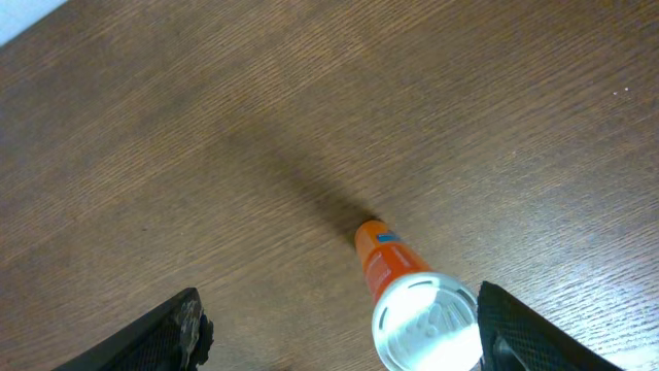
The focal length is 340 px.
From the wrist cam's point of view, where is the tube at pixel 406,289 relative to the gripper's aim, horizontally and vertically? Measure in cm. Reply in plain English. Needs 2.4 cm to the right and 0.1 cm up to point at the tube at pixel 406,289.
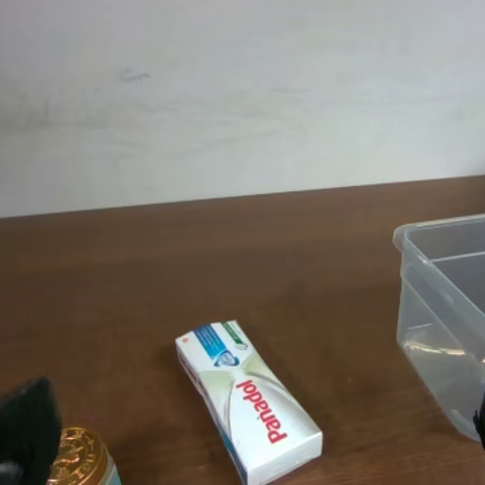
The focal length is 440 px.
From the wrist cam's point of view, where is the small gold-capped jar at pixel 78,458 relative to the gripper's aim, horizontally and vertically? Measure in cm. Reply in plain English. Needs 9.5 cm to the left and 11.6 cm down to point at the small gold-capped jar at pixel 78,458.
